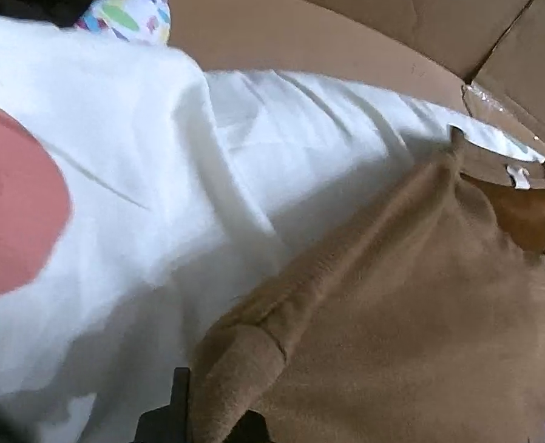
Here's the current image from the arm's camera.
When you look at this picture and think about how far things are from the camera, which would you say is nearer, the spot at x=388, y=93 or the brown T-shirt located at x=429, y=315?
brown T-shirt located at x=429, y=315

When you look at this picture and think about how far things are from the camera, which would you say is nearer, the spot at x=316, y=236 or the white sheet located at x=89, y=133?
white sheet located at x=89, y=133

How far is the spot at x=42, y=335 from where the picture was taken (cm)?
11.2

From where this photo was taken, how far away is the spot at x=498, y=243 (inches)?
8.5

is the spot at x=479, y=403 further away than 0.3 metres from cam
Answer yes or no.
No.

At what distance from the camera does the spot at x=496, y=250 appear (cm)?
21.0

